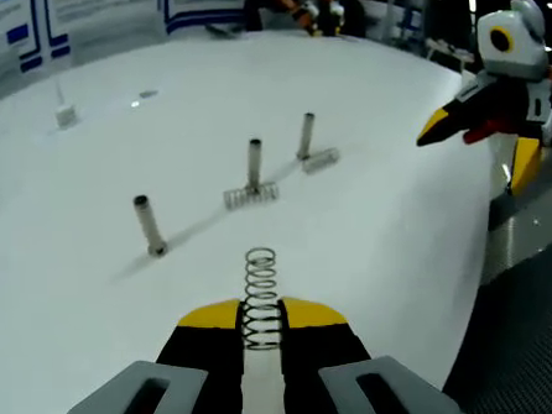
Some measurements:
Out of pixel [337, 218] and pixel [313, 146], which is closer in? Reply in plain English. The closer one is pixel [337, 218].
Please tell me the depth of pixel [266, 135] as seen from the camera. A rough figure will do. Reply in plain English. 35 cm or so.
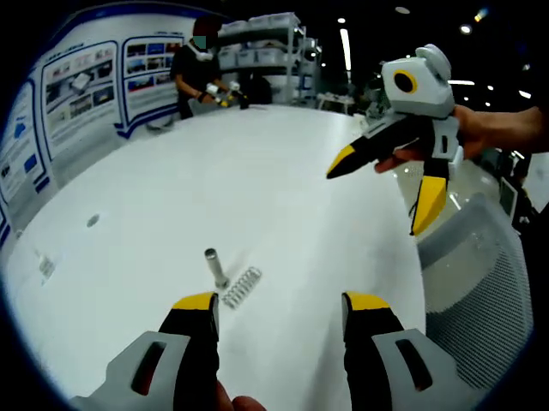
Out of pixel [145, 189] and the pin at pixel [214, 268], which is closer in? Reply in plain English. The closer one is the pin at pixel [214, 268].
Please tell me the depth of pixel [428, 199] as seen from the camera. A rough figure will do. Reply in plain English. 10 cm or so.
